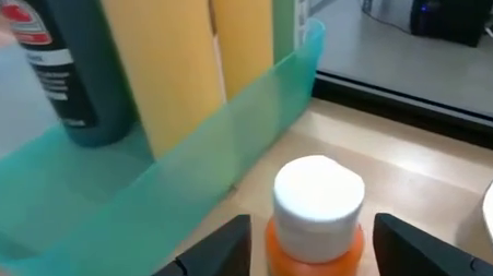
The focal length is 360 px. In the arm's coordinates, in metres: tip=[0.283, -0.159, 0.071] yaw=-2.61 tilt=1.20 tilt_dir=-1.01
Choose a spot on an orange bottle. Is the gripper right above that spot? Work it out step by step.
Orange bottle: at (314, 264)
Going straight down, the gripper lands at: (320, 230)
Offset right in the picture ≈ -0.002 m
Offset up in the picture ≈ -0.006 m
Picture right, in the arm's axes = (cos(yaw), sin(yaw)) = (cos(-2.61), sin(-2.61)) = (-0.862, -0.507)
Picture up, in the arm's axes = (-sin(yaw), cos(yaw)) = (0.507, -0.862)
Move = offset right × picture right + offset up × picture up = -0.002 × (-0.862, -0.507) + (-0.006) × (0.507, -0.862) = (-0.001, 0.006) m
New position = tip + move = (0.283, -0.159) + (-0.001, 0.006) = (0.282, -0.153) m
Distance to move = √((-0.001)² + 0.006²) = 0.006 m
Lined up (within 0.02 m)? 0.006 < 0.02, so yes
